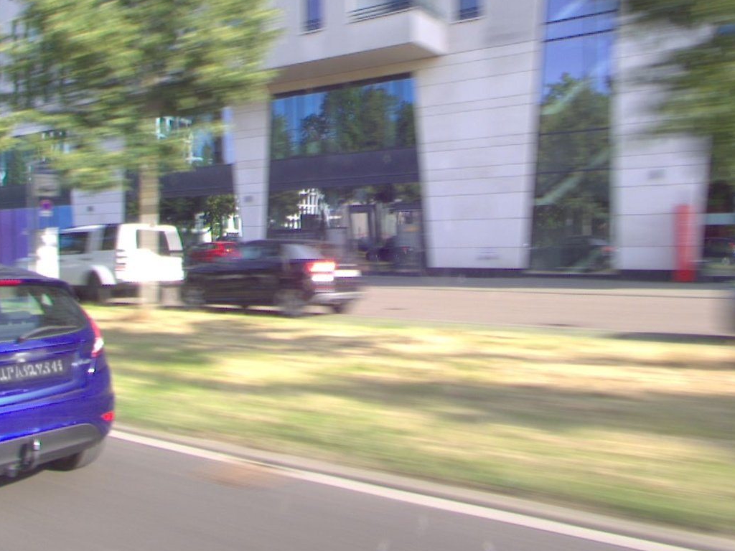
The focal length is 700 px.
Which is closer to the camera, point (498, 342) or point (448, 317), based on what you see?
point (498, 342)

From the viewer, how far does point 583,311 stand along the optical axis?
1446cm

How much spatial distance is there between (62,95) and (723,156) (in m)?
10.4

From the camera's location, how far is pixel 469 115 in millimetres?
23173

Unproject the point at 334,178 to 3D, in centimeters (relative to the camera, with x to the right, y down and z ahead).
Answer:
(-121, -354, 2658)

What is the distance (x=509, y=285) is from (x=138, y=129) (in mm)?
11636

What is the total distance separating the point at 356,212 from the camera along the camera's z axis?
26.1 metres

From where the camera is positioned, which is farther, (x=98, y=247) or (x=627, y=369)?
(x=98, y=247)

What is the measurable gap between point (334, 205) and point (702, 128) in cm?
2014

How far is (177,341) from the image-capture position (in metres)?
10.6

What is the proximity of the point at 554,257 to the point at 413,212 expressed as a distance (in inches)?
218

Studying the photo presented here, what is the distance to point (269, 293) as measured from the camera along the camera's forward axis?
13.8 metres

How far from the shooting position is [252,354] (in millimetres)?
9231

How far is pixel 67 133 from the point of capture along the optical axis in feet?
40.8

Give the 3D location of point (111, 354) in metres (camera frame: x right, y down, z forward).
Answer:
(-1.49, 0.44, 4.17)

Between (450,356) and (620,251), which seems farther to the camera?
(620,251)

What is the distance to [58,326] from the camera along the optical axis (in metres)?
4.21

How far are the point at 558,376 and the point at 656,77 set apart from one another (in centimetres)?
352

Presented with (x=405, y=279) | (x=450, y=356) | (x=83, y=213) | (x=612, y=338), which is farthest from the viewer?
(x=83, y=213)

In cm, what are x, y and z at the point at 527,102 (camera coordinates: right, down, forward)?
(509, -528, 2203)

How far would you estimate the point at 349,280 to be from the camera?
45.7 feet

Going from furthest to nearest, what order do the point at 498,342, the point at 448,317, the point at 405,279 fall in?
the point at 405,279 → the point at 448,317 → the point at 498,342

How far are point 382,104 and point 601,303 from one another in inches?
494
